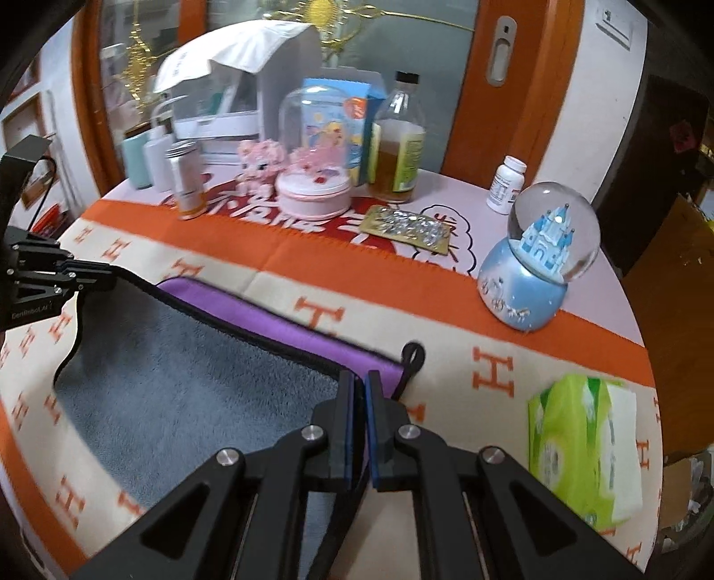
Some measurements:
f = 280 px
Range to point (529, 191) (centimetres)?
20.7 centimetres.
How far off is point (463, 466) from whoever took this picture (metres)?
0.066 metres.
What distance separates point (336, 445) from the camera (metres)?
0.075 metres.
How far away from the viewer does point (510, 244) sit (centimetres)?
23.3 centimetres.
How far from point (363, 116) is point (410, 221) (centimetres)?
17.0 centimetres.
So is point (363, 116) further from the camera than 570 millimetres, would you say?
Nope.
